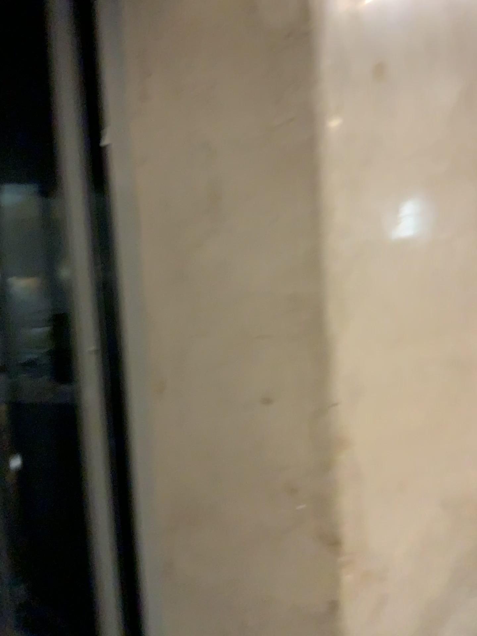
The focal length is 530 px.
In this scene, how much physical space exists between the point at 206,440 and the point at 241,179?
0.73 metres

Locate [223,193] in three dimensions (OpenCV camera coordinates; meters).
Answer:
(-0.04, -0.32, 1.41)

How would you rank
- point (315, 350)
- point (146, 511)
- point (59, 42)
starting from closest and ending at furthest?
point (315, 350), point (59, 42), point (146, 511)

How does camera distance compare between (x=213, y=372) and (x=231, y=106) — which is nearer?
(x=231, y=106)

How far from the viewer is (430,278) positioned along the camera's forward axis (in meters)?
1.65

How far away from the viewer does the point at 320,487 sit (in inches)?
53.2

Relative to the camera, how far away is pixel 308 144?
4.19ft

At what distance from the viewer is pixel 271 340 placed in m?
1.39

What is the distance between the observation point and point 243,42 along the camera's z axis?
133 centimetres

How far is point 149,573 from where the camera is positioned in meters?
1.68

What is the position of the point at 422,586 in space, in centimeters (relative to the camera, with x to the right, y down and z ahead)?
(57, 84, 165)

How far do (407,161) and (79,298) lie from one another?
104 centimetres

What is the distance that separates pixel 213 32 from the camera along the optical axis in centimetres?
138

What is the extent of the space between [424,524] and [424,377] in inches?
18.2

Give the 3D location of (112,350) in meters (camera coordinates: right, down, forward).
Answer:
(-0.39, 0.11, 1.64)

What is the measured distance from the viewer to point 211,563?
1.57 metres

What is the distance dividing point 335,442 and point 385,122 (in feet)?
2.82

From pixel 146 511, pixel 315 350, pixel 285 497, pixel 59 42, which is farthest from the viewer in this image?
pixel 146 511

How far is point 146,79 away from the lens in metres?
1.50

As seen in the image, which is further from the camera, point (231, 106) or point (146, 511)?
point (146, 511)

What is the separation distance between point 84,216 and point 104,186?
0.11 m

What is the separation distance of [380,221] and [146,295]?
0.70 meters

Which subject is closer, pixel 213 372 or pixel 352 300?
pixel 352 300
